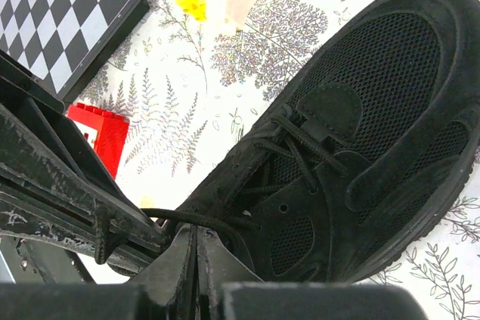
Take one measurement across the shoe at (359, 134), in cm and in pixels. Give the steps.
True size ≈ 10.5 cm
Endpoints: (294, 77), (446, 210)
Apparent size = √((446 − 294)² + (210 − 77)²) = 202 px
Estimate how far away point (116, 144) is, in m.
0.33
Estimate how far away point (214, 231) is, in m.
0.13
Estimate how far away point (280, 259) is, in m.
0.15
